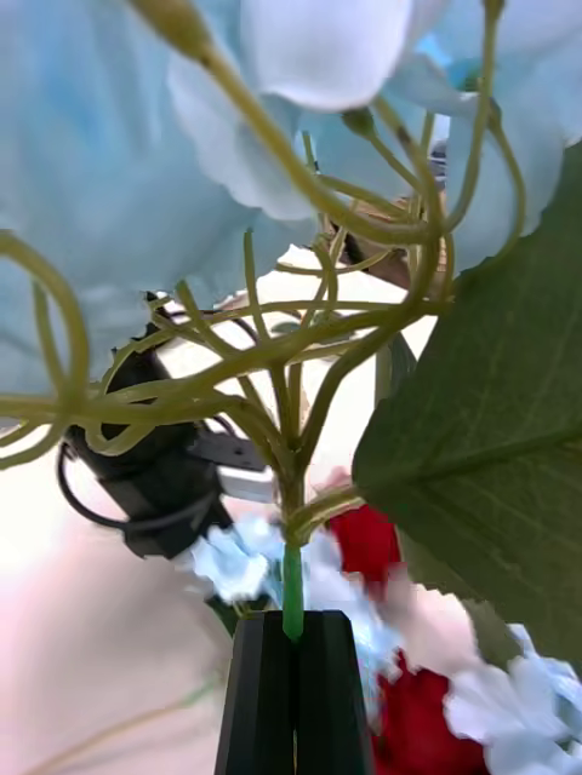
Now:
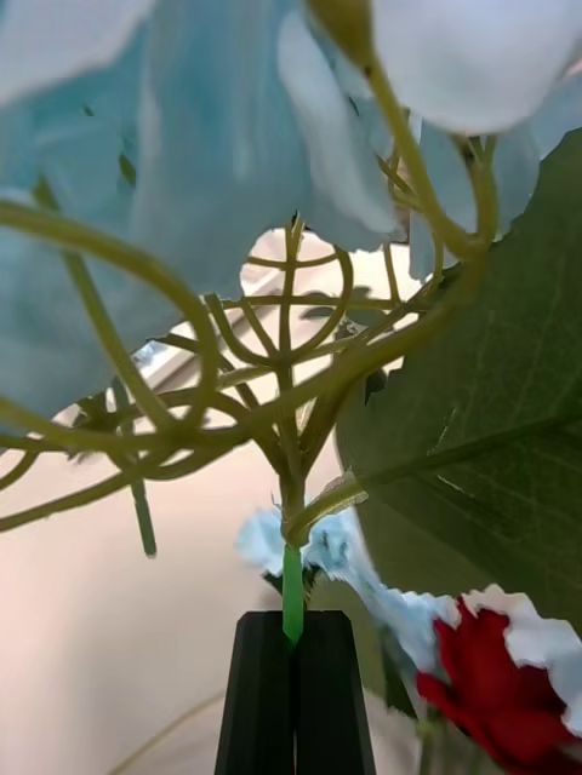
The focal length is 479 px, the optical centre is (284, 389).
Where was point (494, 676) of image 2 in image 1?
[429, 741]
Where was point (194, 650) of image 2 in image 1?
[109, 664]
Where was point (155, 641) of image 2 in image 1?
[66, 647]
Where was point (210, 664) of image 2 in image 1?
[125, 681]
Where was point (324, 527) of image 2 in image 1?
[277, 561]
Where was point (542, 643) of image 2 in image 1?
[483, 717]
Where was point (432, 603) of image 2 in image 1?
[375, 656]
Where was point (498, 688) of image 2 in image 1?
[432, 754]
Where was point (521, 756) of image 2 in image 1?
out of view
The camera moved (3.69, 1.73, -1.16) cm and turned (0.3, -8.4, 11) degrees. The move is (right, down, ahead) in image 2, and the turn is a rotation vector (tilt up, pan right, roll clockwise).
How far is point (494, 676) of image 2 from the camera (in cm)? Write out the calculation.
In image 1: (429, 741)
Lens distortion: too large to triangulate
Depth by eye ≈ 23.6 cm
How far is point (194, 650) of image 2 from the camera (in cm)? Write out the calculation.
In image 1: (109, 664)
Lens distortion: small
Without the rotation = (109, 664) rotated by (-0.3, 8.4, -11) degrees = (237, 679)
Shift in x = 237 − 194 = 43 px
Pixels from centre = 237 − 284 = -47 px
Depth = (focal length × move right − pixels from centre × move ahead) / shift = (479 × 3.69 − (-47) × (-1.16)) / 43 = (1767.51 − 54.52) / 43 = 1712.99 / 43 = 39.8 cm
